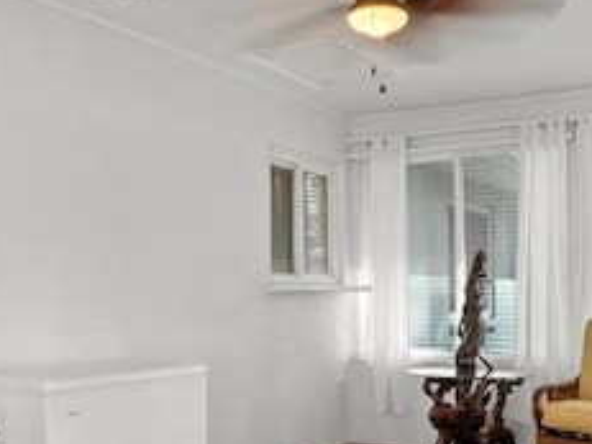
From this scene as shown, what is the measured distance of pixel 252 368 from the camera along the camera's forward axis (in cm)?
524

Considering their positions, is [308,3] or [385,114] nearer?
[308,3]

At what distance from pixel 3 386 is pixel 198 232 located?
1863mm

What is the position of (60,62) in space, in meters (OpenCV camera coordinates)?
(-1.08, -0.73, 4.17)

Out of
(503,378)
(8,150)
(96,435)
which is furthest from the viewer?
(503,378)

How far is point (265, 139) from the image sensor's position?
5505mm

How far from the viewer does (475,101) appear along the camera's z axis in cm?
576

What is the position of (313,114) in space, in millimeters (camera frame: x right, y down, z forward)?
(153, -742, 5983)

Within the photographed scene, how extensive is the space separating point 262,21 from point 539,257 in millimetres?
2760

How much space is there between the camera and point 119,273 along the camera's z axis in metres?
4.37

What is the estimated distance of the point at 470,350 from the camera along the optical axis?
4908mm

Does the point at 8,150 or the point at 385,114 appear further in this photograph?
the point at 385,114

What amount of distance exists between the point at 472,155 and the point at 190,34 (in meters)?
2.26

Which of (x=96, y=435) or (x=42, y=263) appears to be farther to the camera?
(x=42, y=263)

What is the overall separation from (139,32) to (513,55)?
79.8 inches

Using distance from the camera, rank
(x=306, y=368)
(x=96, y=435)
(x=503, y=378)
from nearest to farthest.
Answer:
(x=96, y=435), (x=503, y=378), (x=306, y=368)

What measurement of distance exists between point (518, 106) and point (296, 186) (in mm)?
1627

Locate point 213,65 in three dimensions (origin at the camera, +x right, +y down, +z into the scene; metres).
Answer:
(-0.46, -0.90, 5.10)

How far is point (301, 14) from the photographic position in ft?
10.9

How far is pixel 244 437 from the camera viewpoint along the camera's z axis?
16.8 ft

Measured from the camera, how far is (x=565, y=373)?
5138 mm

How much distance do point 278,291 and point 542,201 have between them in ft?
6.03

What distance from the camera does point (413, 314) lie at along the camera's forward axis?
6023mm
